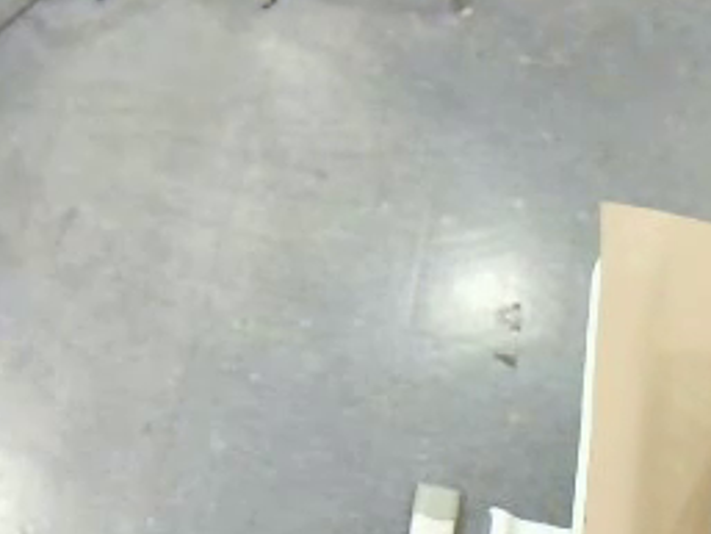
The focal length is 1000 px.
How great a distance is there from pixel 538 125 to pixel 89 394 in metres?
0.822

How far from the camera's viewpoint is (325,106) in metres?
1.565

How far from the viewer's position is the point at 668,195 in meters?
1.604

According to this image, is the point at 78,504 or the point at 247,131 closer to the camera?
the point at 78,504

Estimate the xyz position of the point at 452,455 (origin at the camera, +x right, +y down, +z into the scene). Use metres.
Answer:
(0.134, 0.259, 1.373)

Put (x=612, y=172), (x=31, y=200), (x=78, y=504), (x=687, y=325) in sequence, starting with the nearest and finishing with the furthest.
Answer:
(x=687, y=325), (x=78, y=504), (x=31, y=200), (x=612, y=172)

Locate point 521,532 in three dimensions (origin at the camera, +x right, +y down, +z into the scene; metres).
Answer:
(0.212, 0.337, 1.240)

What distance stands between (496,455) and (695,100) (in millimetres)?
756

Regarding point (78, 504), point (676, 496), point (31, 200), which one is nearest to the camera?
point (676, 496)

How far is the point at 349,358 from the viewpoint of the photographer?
4.617 ft

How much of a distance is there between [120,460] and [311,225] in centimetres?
44.1

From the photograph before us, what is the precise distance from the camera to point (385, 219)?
1.504m

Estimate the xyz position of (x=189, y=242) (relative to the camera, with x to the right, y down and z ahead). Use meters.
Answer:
(-0.239, -0.038, 1.442)

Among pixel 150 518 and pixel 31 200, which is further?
pixel 31 200

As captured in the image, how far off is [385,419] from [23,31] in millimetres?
847

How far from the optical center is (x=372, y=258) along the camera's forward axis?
1474 mm

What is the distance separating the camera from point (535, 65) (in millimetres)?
1664

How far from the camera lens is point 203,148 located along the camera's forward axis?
1.504 metres

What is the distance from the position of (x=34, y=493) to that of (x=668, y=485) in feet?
3.247

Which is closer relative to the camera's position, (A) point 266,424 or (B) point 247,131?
(A) point 266,424

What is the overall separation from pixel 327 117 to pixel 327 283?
0.280m

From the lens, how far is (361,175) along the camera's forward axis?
5.006ft

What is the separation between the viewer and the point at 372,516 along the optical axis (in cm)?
132.3
